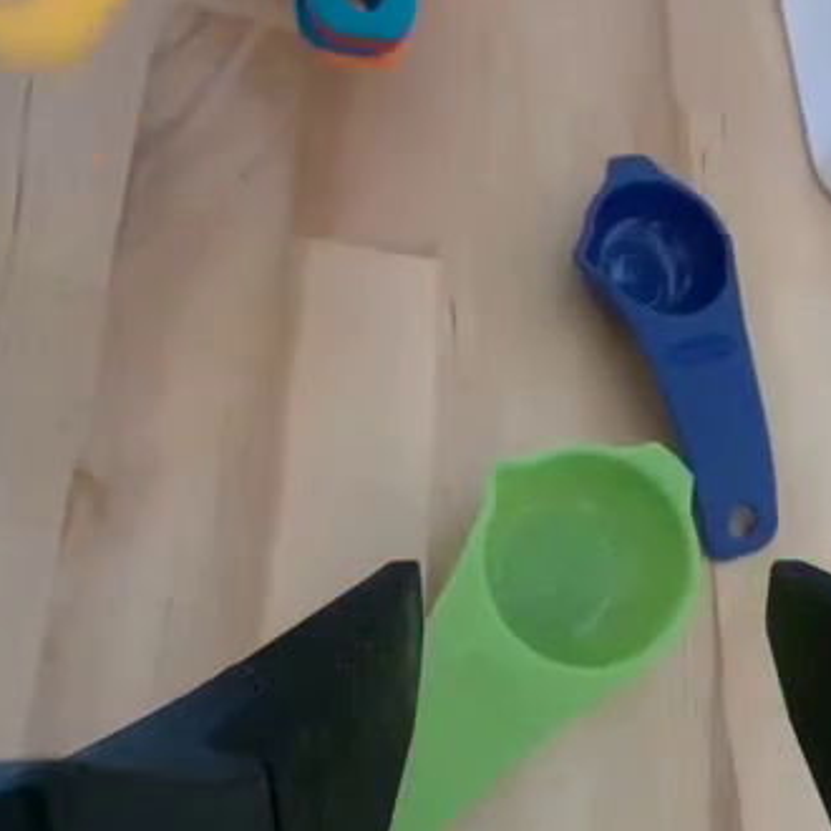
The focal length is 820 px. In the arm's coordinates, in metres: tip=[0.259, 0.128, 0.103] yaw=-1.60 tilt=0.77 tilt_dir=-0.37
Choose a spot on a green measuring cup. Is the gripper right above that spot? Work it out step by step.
Green measuring cup: pixel (567, 600)
Spot straight below the gripper: (444, 661)
Offset right in the picture ≈ 0.038 m
Offset up in the picture ≈ 0.020 m
Picture right, in the arm's axes = (cos(yaw), sin(yaw)) = (cos(-1.60), sin(-1.60)) = (-0.029, -1.000)
Picture up, in the arm's axes = (-sin(yaw), cos(yaw)) = (1.000, -0.029)
Move = offset right × picture right + offset up × picture up = 0.038 × (-0.029, -1.000) + 0.020 × (1.000, -0.029) = (0.019, -0.039) m
Goal = tip + move = (0.259, 0.128) + (0.019, -0.039) = (0.278, 0.089) m
Distance to move = √(0.019² + (-0.039)²) = 0.043 m
Lined up (within 0.02 m)? 0.043 ≥ 0.02, so no
